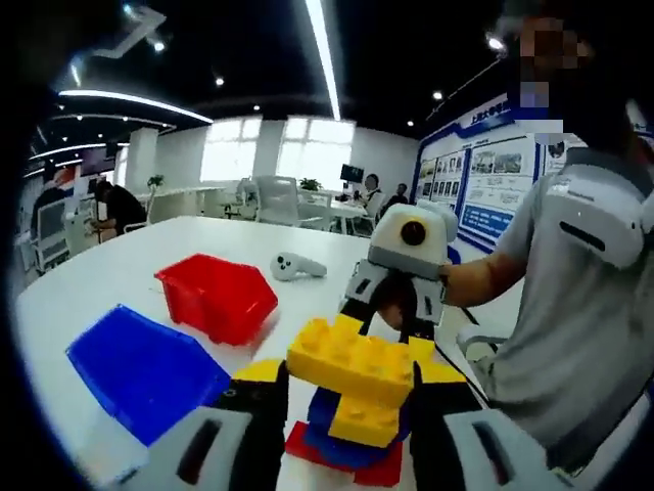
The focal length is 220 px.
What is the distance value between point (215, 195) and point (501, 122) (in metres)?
4.683

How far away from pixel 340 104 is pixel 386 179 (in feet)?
6.093

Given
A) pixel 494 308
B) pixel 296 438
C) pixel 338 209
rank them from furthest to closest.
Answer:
pixel 338 209 > pixel 494 308 > pixel 296 438

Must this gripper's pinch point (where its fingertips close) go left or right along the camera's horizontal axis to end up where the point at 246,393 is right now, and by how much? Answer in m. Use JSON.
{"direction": "left", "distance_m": 0.037}

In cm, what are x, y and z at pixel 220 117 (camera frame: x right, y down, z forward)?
(-285.5, -343.3, 353.7)

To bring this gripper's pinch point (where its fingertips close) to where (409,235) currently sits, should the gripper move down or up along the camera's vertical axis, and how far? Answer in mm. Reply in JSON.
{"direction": "up", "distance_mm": 77}

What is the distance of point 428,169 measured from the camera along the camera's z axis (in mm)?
3356

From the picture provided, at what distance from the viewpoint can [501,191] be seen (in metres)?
1.496

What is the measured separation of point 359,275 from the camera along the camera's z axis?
203mm

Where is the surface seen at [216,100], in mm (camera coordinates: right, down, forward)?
(-2545, -3291, 2815)

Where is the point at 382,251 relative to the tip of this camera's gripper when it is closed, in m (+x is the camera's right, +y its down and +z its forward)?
(0.042, -0.063, 0.083)

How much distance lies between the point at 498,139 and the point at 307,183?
8.597ft

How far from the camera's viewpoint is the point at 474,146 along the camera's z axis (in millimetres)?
1891

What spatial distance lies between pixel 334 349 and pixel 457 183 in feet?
9.510

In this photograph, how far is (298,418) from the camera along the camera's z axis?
180mm

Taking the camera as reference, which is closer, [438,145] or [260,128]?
[438,145]

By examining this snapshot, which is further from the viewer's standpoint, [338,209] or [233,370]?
[338,209]

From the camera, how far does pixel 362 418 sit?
80 mm

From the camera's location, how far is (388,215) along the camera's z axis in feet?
0.640

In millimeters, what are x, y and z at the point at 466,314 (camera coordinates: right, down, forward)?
(1278, 515, 1924)

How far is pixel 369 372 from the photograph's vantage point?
3.53 inches

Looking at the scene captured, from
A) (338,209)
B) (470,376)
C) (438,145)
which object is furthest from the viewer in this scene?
(438,145)

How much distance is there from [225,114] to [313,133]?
2.225 meters

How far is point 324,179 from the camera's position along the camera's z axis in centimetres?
428.9

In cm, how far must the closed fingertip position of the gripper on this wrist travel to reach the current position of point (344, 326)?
2.4

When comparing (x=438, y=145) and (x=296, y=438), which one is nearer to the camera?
(x=296, y=438)

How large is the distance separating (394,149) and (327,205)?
9.988 feet
